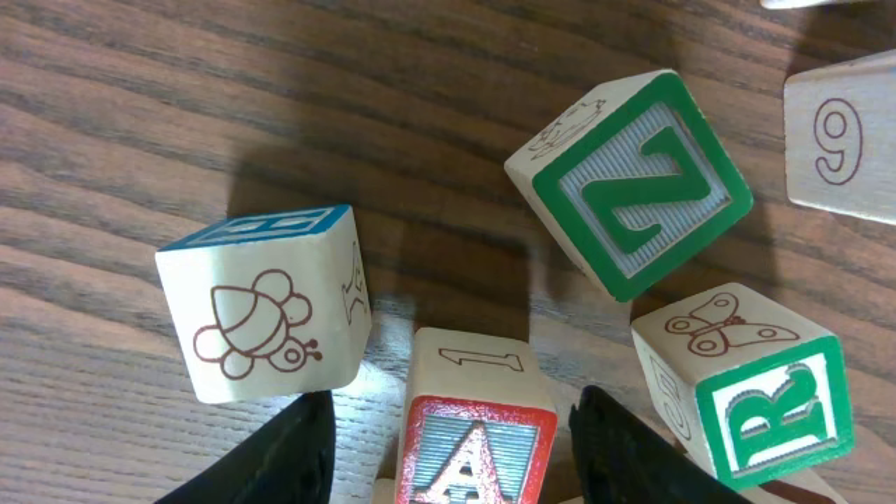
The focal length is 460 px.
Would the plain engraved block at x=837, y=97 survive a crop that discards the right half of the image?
no
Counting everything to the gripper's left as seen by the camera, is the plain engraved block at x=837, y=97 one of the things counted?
no
